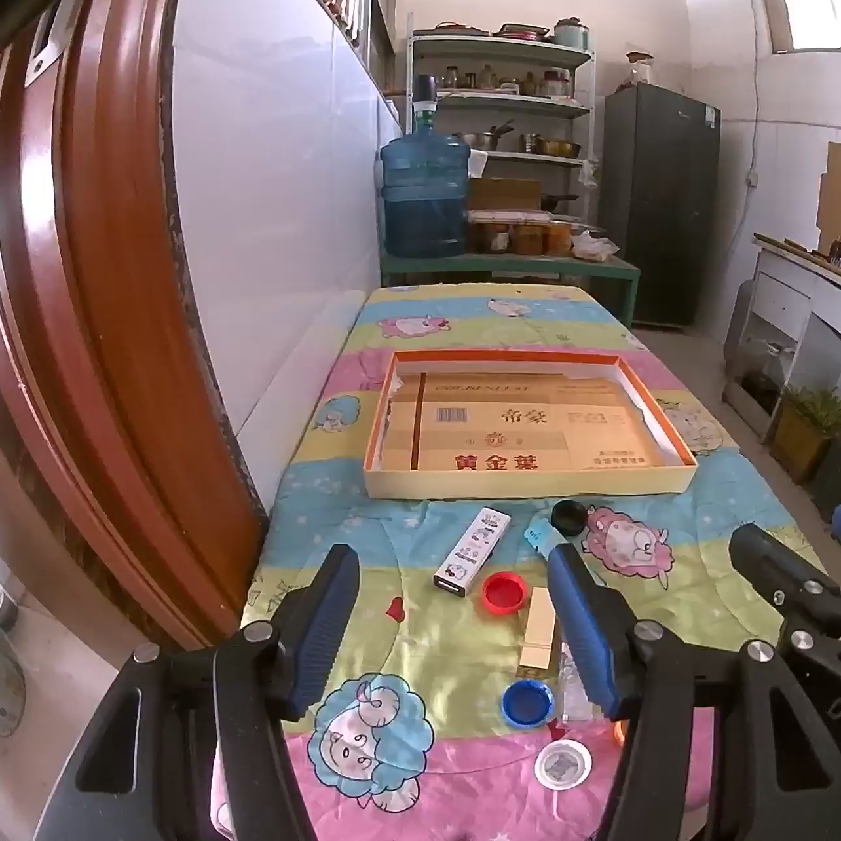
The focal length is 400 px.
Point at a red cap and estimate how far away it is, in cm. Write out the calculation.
Location: (505, 591)
Opposite edges: (481, 593), (528, 593)
Size in pixels = 528 - 481 = 47 px
Physical size ~ 3.2 cm
Depth = focal length * physical size / size in pixels = 400 * 3.2 / 47 = 27.2 cm
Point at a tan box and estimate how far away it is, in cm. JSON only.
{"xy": [465, 422], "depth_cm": 41.2}
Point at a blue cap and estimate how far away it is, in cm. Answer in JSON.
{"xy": [526, 703], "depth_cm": 19.9}
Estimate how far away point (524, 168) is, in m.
1.938
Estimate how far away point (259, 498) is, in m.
0.314
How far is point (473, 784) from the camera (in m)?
0.162
